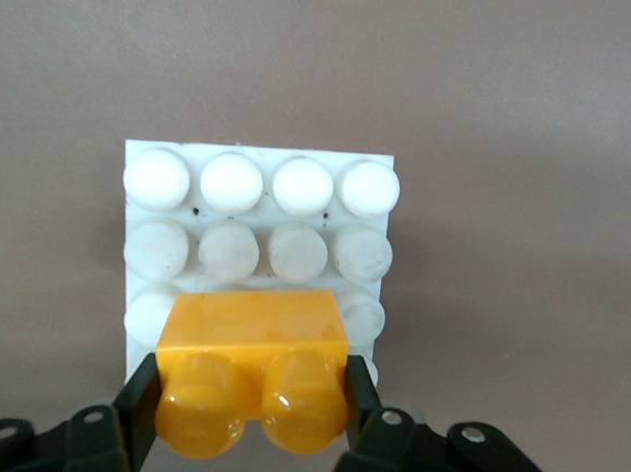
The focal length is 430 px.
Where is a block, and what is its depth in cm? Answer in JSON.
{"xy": [253, 366], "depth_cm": 13.8}
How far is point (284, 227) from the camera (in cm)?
20.0
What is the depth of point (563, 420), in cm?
26.7
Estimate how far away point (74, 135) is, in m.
0.194
